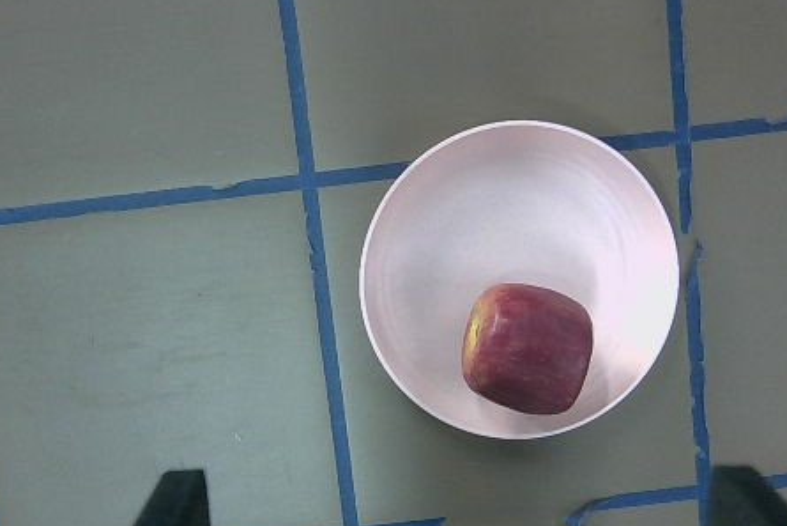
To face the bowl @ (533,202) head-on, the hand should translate 66 mm right and 16 mm up.
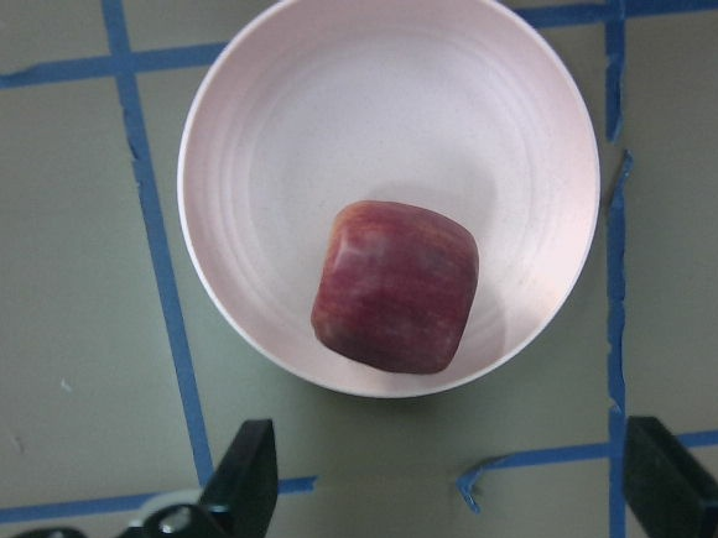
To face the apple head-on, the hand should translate 15 mm left and 32 mm up.
